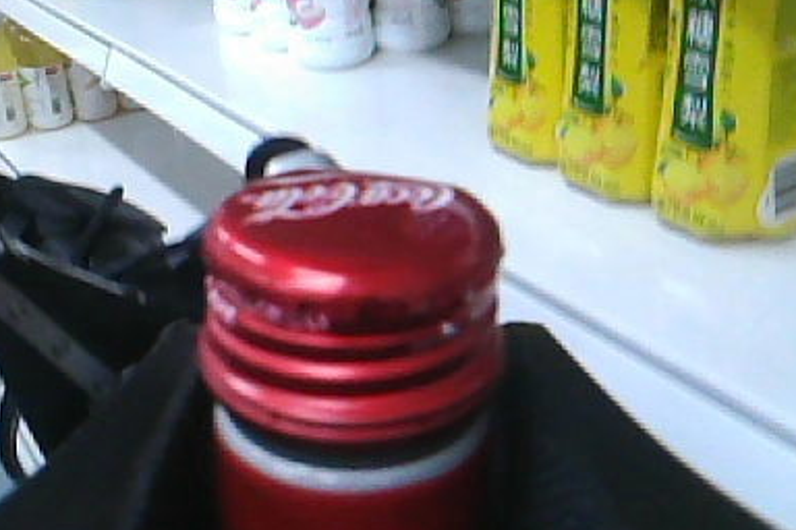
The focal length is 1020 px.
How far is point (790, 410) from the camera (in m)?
0.355
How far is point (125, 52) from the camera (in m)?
0.881
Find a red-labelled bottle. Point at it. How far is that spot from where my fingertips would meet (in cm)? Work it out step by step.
Where the fingertips would meet: pixel (355, 399), depth: about 12.0 cm
Red-labelled bottle: pixel (351, 338), depth: about 8.6 cm
Forward = object depth - fingertip depth = 8.6 - 12.0 = -3.4 cm
Right of the fingertips: about 0.0 cm
Down from the fingertips: about -1.4 cm
Total distance = sqrt(forward^2 + right^2 + down^2) = sqrt((-3.4)^2 + 0.0^2 + (-1.4)^2) = 3.7 cm
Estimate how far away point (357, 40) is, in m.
0.749
